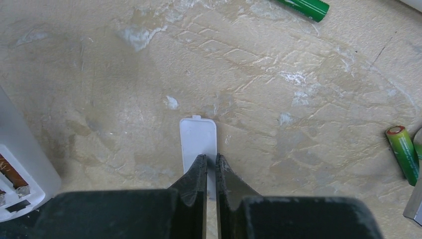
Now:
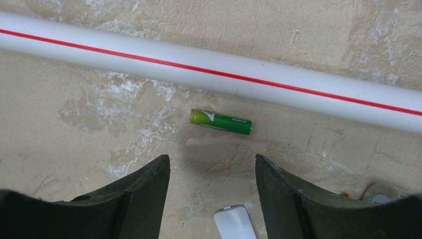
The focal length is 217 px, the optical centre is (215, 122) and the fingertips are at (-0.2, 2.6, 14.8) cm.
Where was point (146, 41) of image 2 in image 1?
out of view
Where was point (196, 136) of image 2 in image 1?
[251, 14]
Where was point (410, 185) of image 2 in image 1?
out of view
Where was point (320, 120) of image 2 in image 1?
[402, 29]
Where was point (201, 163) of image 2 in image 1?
[247, 51]
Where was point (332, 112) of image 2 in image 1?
out of view
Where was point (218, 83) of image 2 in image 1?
out of view
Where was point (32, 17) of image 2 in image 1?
out of view
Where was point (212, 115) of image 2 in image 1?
out of view
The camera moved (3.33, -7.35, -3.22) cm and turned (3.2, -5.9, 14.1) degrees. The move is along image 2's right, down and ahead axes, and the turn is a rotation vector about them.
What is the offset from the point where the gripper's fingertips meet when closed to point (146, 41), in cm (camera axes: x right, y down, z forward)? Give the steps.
In image 1: out of view, so can't triangulate
Depth by eye ~ 13.1 cm
Right of the camera = (x - centre x) * depth / focal length = (146 - 215) * 13.1 / 217 = -4.2 cm
Down from the camera = (y - centre y) * depth / focal length = (41 - 122) * 13.1 / 217 = -4.9 cm
Offset = (right, down, depth) - fingertips = (-4.2, -4.9, 13.1) - (-0.2, 2.6, 14.8) = (-4.0, -7.5, -1.7) cm
Between the fingers? no
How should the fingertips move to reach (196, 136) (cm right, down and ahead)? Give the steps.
In image 1: (251, 14)
Lens distortion: small
Corrected for the turn = (251, 14) rotated by (-3.2, 5.9, -14.1) degrees = (247, 19)
Shift in y = 19 - 136 = -117 px
Pixels from centre = 19 - 122 = -103 px
Depth = (focal length * move down - pixels from centre * move ahead) / shift = (217 * (-7.35) - (-103) * (-3.22)) / (-117) = (-1594.95 - 331.66) / (-117) = -1926.61 / (-117) = 16.5 cm
Right of the camera = (x - centre x) * depth / focal length = (196 - 215) * 16.5 / 217 = -1.4 cm
Down from the camera = (y - centre y) * depth / focal length = (136 - 122) * 16.5 / 217 = 1.1 cm
Offset = (right, down, depth) - fingertips = (-1.4, 1.1, 16.5) - (-0.2, 2.6, 14.8) = (-1.2, -1.5, 1.7) cm
Between the fingers? no
